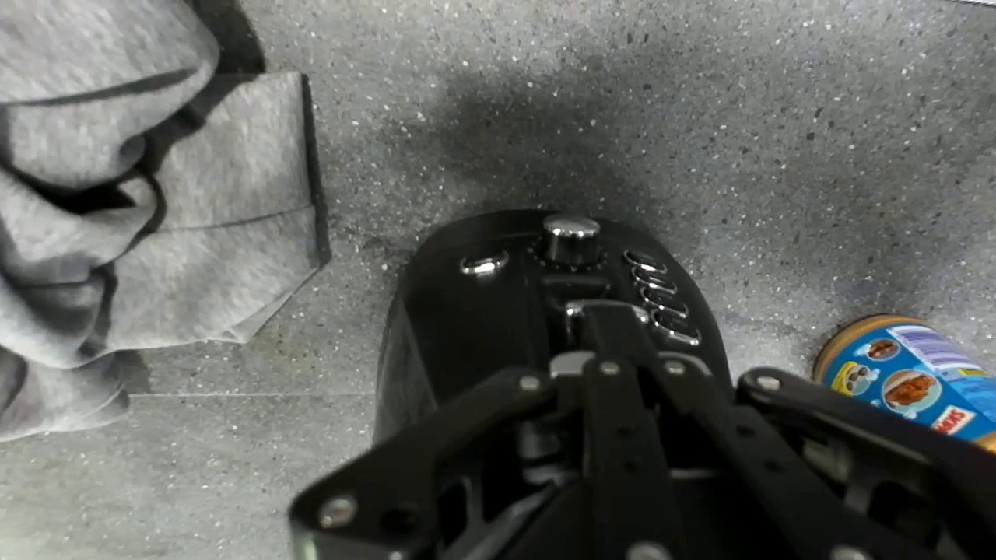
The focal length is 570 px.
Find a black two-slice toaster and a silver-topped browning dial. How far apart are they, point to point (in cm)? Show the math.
Black two-slice toaster: at (467, 319), depth ≈ 21.2 cm
Silver-topped browning dial: at (572, 236), depth ≈ 22.9 cm
Offset in the image plane ≈ 5.2 cm
Depth offset = 22.9 − 21.2 = 1.7 cm
Total distance = √(offset in the image plane² + depth offset²) = √(5.2² + 1.7²) = 5.5 cm
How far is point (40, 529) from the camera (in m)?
0.400
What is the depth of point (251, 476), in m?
0.387
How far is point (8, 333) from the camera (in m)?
0.221
